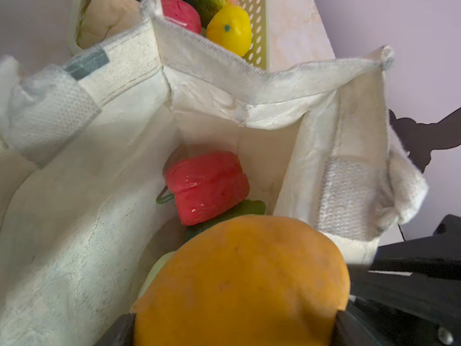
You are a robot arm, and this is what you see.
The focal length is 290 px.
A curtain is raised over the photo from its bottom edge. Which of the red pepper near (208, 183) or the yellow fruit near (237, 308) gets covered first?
The yellow fruit
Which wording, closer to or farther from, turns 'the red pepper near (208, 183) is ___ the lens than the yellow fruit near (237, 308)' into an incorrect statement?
Closer to
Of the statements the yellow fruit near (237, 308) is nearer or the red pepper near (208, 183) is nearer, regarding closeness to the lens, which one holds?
The yellow fruit is nearer
